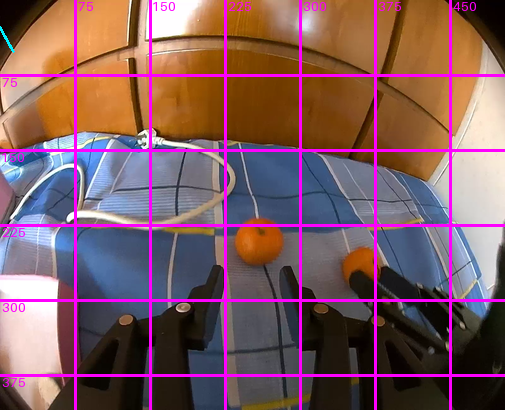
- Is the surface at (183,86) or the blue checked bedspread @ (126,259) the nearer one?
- the blue checked bedspread @ (126,259)
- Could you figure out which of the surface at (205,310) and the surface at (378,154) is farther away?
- the surface at (378,154)
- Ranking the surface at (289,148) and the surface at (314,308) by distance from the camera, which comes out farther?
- the surface at (289,148)
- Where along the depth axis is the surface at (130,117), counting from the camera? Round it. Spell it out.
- twenty-three centimetres
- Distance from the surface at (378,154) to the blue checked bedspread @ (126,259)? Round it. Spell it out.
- forty-six centimetres
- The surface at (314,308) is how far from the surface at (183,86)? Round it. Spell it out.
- twenty-nine centimetres
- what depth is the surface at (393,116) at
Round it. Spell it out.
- twenty-six centimetres
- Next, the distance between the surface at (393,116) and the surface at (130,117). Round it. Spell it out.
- forty-seven centimetres
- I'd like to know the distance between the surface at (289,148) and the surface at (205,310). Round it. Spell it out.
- twenty-six centimetres
